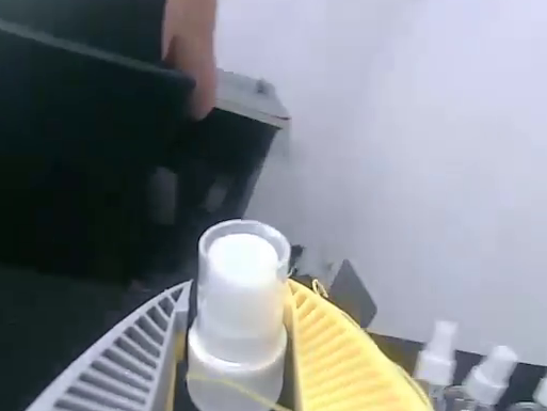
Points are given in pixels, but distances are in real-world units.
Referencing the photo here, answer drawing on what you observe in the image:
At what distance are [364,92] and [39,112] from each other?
44.49 inches

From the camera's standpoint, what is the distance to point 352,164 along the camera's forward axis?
5.060 feet

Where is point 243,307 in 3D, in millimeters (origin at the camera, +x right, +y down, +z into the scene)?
(-7, 23, 110)

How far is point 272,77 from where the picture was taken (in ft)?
5.390

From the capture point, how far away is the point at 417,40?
1.345 metres

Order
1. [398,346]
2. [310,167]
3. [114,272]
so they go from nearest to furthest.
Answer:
1. [398,346]
2. [114,272]
3. [310,167]

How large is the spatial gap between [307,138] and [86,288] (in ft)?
4.198

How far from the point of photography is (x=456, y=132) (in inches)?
44.35

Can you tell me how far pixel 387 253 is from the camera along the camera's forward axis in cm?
128.9

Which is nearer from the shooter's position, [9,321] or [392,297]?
[9,321]

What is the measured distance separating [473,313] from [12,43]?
0.907m

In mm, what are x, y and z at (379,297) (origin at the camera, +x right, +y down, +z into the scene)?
(283, 246, 1296)

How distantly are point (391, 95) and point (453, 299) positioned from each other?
0.637 m

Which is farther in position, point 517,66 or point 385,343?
point 517,66

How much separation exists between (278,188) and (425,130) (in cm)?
66.1

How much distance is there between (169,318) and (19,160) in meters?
0.616

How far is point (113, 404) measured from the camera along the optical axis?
8.4 centimetres

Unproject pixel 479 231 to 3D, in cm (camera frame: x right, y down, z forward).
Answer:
(42.1, 5.3, 100.2)

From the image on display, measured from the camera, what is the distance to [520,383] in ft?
1.926

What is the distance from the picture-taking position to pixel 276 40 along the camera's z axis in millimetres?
1598

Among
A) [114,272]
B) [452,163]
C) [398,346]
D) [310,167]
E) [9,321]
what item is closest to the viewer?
[9,321]

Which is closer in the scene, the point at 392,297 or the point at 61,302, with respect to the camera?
the point at 61,302

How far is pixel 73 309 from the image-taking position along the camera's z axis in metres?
0.433
